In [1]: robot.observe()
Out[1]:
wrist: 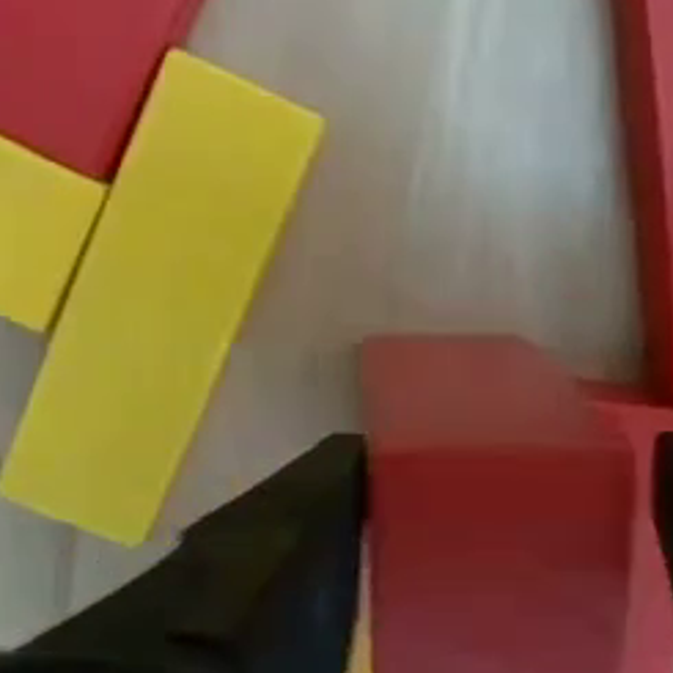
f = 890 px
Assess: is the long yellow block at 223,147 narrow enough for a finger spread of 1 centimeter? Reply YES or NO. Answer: NO
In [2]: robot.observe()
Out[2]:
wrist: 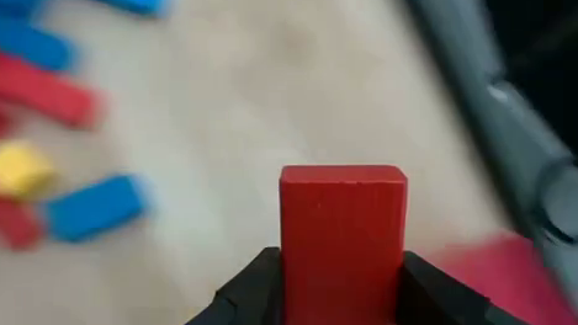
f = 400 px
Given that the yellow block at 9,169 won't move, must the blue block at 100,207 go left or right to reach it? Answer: left
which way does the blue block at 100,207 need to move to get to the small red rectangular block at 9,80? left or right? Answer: left
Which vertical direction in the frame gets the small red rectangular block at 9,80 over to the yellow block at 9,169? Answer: down
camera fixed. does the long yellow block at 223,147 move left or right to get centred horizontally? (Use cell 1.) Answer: right
